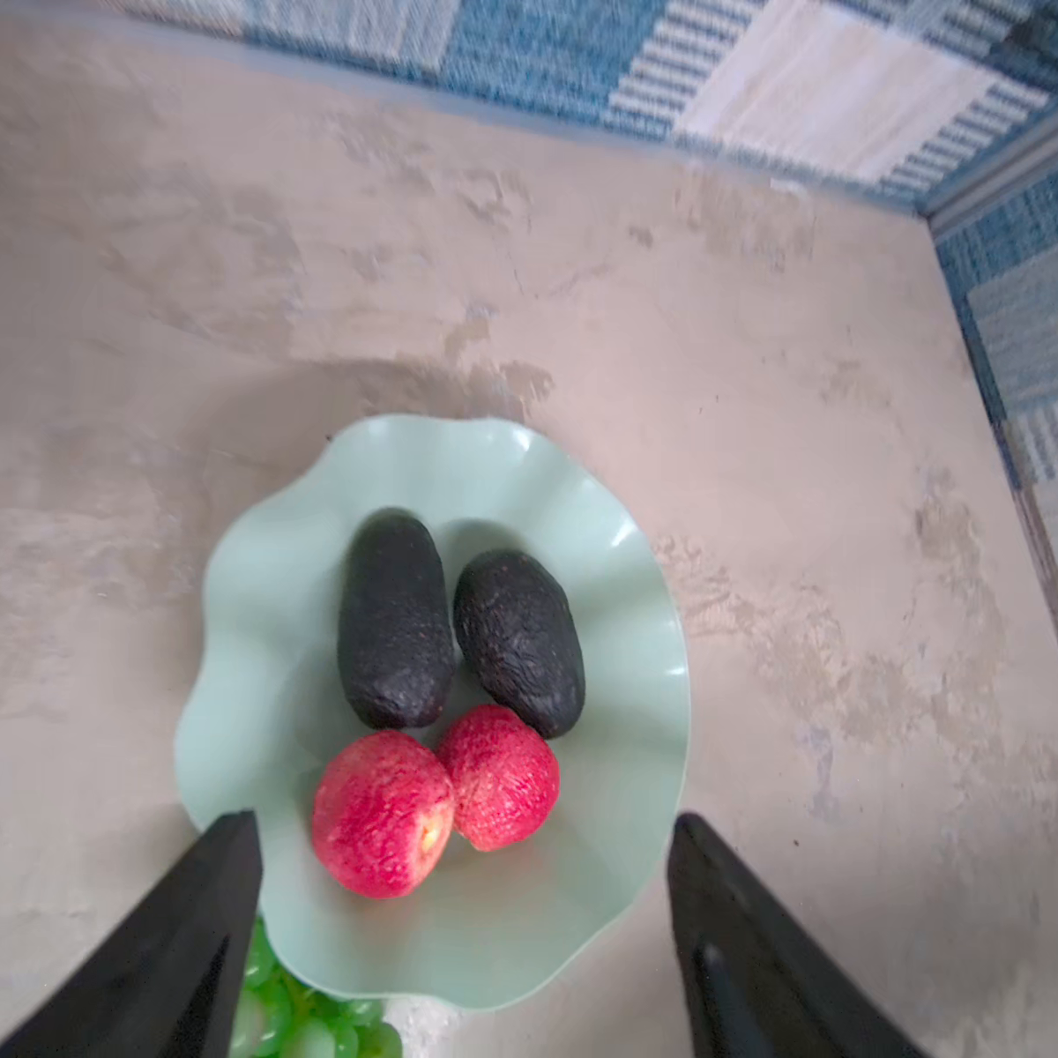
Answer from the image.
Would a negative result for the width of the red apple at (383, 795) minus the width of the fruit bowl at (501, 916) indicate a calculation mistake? no
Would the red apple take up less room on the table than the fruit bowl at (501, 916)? yes
